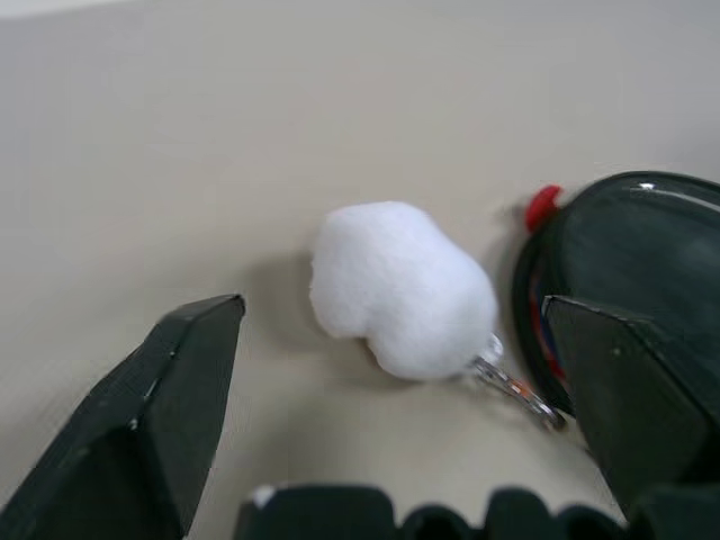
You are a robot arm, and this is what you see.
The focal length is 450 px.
### What's the range from the camera to pixel [217, 423], in cm?
8.4 cm

### Roughly how far is pixel [640, 204] from pixel [551, 249] in the actual scene, in cm?
6.8 cm

### Which has the larger distance to the camera, pixel [640, 204] or pixel [380, 330]?
pixel [640, 204]

